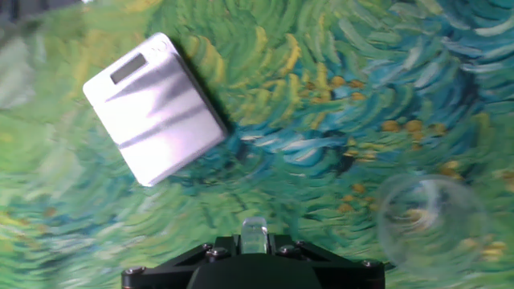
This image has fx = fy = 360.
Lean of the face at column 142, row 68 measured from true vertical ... 87°
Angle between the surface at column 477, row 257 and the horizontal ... 0°
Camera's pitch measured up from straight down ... 6°
